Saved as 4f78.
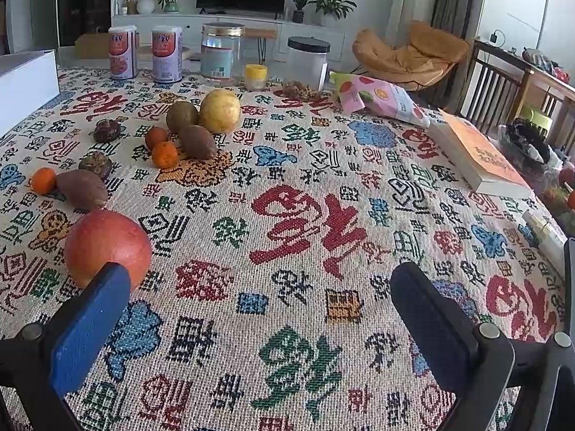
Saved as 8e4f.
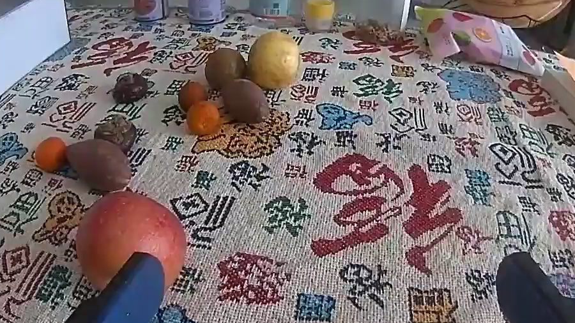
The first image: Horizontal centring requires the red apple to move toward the right.
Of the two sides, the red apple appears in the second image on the left.
